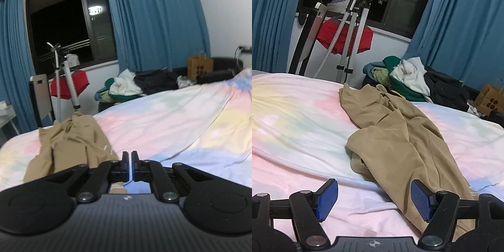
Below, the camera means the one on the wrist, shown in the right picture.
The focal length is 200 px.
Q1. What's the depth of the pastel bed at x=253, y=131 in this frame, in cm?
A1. 35.0 centimetres from the camera.

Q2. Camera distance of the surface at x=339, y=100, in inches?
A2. The surface at x=339, y=100 sits about 22.8 inches away.

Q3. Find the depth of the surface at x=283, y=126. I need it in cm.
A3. Somewhere near 39.9 centimetres.

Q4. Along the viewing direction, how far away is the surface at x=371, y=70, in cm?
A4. Somewhere near 149.4 centimetres.

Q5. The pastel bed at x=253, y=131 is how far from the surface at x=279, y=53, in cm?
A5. I get 157.6 centimetres.

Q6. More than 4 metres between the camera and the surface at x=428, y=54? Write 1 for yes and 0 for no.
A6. 0

